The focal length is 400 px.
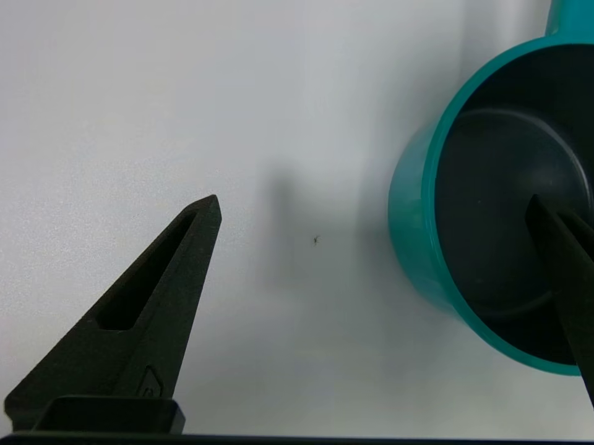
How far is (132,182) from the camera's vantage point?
18.5cm

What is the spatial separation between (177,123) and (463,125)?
0.435ft

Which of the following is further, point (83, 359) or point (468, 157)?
point (468, 157)

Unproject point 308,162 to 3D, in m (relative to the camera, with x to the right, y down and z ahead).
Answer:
(0.006, -0.028, 0.186)

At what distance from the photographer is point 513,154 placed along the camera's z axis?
0.608ft

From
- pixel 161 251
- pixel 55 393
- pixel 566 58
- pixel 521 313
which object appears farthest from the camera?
pixel 521 313

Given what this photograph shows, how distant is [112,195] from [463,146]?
0.530 feet

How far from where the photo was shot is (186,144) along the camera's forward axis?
0.186m

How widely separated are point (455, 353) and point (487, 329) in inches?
2.94

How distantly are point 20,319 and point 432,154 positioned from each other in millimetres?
181

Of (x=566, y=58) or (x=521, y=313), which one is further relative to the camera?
(x=521, y=313)

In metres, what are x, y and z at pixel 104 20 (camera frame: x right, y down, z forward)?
(-0.085, -0.090, 0.187)

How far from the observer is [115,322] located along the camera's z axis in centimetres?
8.2

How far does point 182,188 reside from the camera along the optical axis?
0.185m

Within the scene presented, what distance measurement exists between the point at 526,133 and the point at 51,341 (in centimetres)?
23.7

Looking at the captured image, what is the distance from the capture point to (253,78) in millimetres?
187

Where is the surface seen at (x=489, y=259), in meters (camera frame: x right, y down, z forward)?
(0.092, 0.018, 0.184)

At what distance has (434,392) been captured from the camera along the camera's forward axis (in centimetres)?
18.6

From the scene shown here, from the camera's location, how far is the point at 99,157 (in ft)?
0.606

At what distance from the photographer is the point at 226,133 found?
186 millimetres

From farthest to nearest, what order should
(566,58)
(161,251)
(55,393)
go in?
1. (566,58)
2. (161,251)
3. (55,393)

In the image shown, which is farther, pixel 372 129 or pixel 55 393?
pixel 372 129

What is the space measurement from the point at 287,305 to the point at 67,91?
0.442 feet
